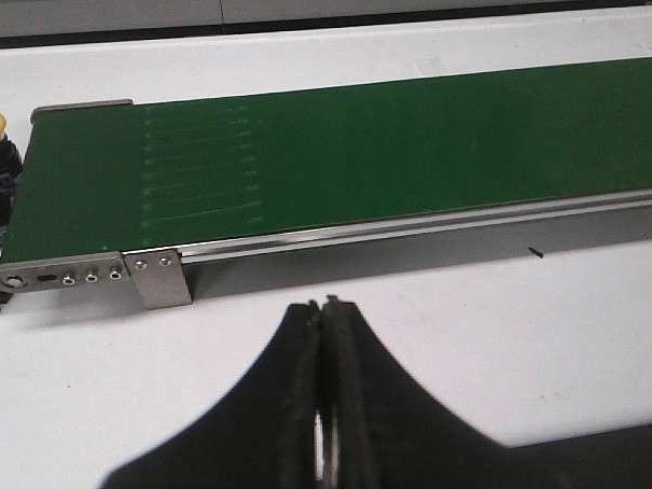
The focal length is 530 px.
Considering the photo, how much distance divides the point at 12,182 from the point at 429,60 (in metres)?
0.437

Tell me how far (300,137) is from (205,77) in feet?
0.686

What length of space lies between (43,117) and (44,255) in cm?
13.9

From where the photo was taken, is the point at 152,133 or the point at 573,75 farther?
the point at 573,75

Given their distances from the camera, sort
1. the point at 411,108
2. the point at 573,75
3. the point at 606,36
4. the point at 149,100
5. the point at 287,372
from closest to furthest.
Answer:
the point at 287,372 → the point at 411,108 → the point at 573,75 → the point at 149,100 → the point at 606,36

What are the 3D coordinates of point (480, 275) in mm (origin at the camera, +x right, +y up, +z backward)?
(123, -24, -424)

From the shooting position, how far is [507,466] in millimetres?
62

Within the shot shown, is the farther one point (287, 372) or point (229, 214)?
point (229, 214)

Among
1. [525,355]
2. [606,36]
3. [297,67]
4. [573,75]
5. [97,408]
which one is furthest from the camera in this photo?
[606,36]

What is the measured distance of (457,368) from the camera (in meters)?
0.379

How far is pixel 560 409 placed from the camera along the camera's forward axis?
365 mm

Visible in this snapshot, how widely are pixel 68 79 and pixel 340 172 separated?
0.347 meters

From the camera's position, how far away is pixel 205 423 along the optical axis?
0.238 feet

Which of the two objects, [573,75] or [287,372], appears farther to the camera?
[573,75]

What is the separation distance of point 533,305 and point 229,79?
37.7cm

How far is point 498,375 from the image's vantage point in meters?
0.377

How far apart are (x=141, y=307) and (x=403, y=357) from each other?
197 mm

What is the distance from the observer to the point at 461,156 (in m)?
0.404

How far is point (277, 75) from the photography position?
567mm

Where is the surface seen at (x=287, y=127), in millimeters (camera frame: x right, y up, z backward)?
(-31, 94, -419)

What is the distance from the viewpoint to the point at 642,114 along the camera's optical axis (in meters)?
0.439

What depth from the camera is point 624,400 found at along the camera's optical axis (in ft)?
1.217

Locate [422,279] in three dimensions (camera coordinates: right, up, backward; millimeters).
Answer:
(77, -28, -421)
